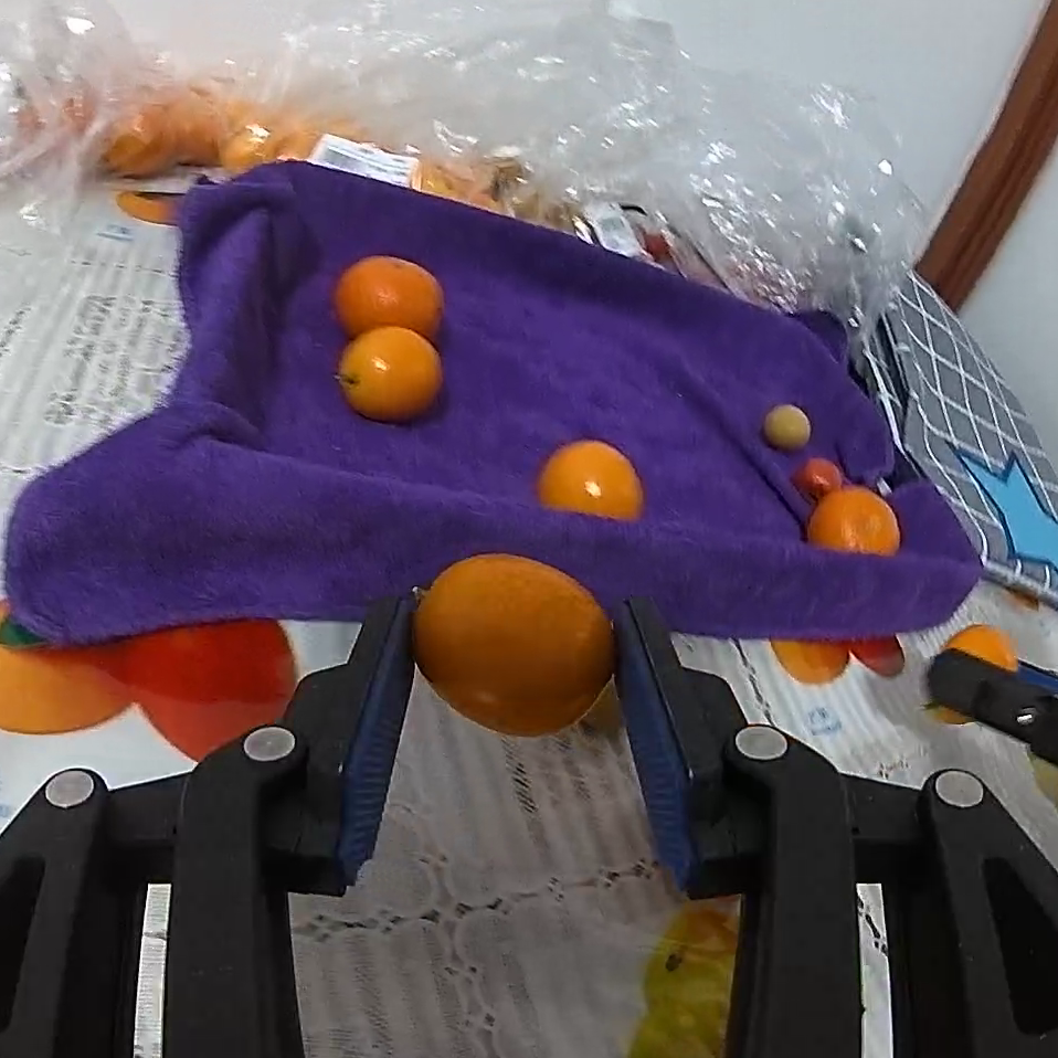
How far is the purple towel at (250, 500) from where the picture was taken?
0.14 m
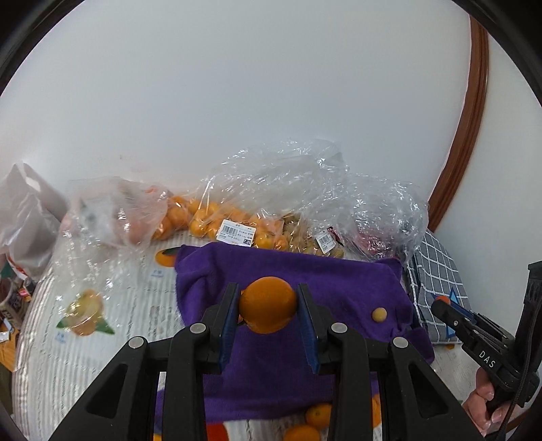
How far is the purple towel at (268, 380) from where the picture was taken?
0.18 m
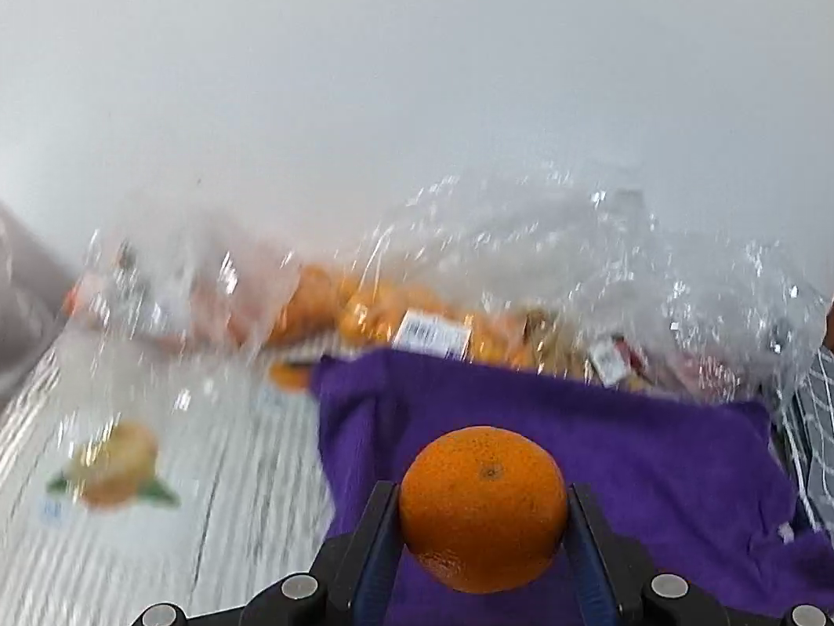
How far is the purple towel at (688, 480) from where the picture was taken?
0.35 m
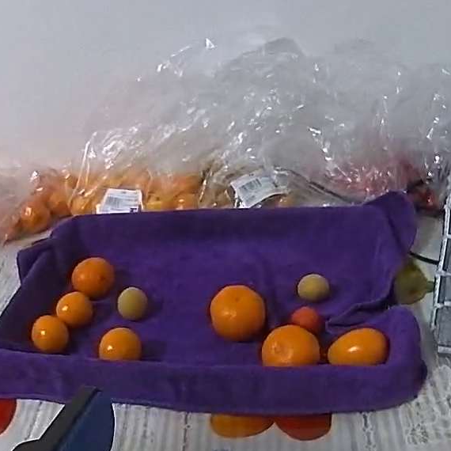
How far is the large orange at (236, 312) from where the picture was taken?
0.36 m
